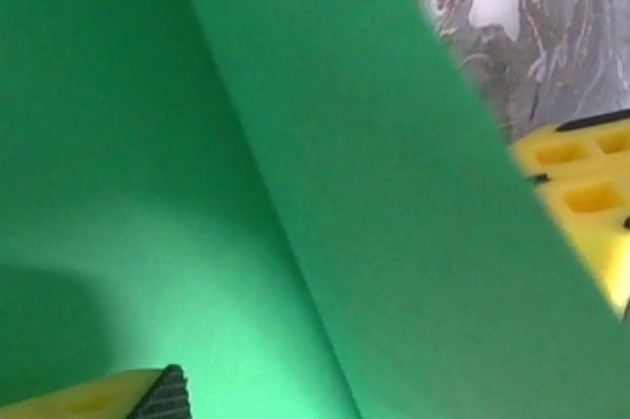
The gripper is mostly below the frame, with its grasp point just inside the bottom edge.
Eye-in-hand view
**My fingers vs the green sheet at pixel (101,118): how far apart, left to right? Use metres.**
Left 0.034m

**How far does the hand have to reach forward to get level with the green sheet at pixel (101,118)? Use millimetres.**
12mm

